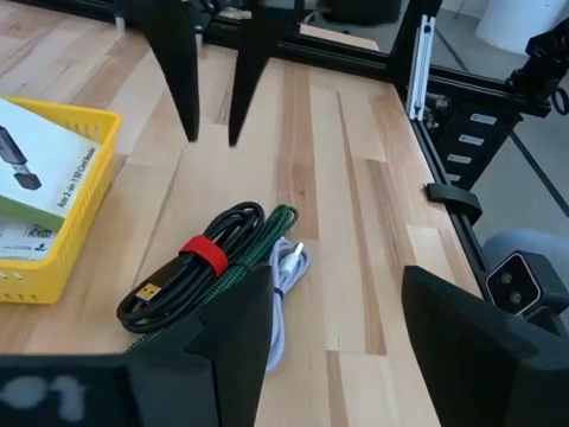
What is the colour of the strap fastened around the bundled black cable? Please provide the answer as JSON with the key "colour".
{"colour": "red"}
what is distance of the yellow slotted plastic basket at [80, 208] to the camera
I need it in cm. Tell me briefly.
Close to 23.5 cm.
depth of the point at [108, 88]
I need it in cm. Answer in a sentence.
The camera is 43.4 cm from the point at [108, 88].
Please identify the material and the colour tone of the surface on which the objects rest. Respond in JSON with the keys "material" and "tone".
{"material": "wood", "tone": "light brown"}
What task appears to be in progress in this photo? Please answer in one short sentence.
A gripper appears to be positioned to pick up or sort items on a tabletop.
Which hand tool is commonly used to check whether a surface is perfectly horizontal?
A spirit level
